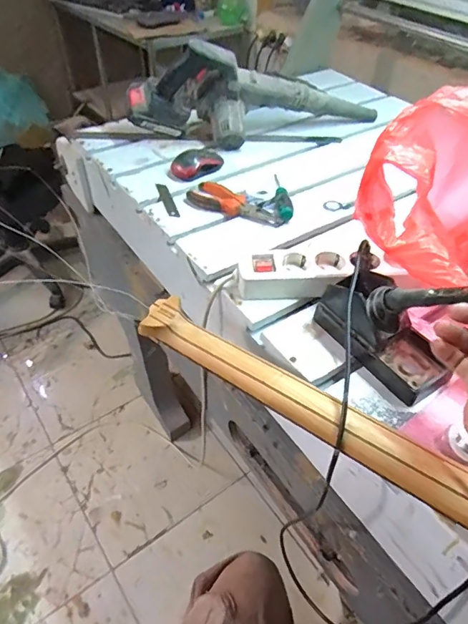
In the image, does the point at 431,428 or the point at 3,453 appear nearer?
the point at 431,428

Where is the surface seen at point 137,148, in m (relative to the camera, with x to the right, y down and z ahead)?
(-0.180, -0.306, 0.838)

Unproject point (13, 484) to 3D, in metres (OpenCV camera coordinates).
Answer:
(-0.587, 0.459, 1.196)

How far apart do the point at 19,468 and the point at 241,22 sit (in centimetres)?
157.6

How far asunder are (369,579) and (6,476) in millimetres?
1044

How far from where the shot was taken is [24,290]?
5.518 ft

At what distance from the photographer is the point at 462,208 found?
58.2 cm

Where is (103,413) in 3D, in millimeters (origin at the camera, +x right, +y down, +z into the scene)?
(-394, 308, 1352)

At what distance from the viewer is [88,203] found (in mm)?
953

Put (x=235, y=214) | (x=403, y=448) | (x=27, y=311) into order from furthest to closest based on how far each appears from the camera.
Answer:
(x=27, y=311)
(x=235, y=214)
(x=403, y=448)

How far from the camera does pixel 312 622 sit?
1.024 m

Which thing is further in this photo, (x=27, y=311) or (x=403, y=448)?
(x=27, y=311)

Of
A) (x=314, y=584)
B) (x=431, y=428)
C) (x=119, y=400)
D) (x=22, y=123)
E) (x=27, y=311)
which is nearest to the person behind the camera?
(x=431, y=428)

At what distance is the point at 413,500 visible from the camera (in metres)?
0.410

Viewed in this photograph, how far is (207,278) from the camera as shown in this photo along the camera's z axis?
1.996ft

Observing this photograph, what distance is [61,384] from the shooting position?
1.429 m

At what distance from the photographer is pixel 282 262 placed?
58.1cm

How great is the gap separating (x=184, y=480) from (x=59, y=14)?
6.243 feet

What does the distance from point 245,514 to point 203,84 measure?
1007 millimetres

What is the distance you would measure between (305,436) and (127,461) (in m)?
0.815

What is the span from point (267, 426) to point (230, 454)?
2.342ft

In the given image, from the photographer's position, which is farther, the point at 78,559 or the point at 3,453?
the point at 3,453

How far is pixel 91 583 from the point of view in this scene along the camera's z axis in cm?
104.6
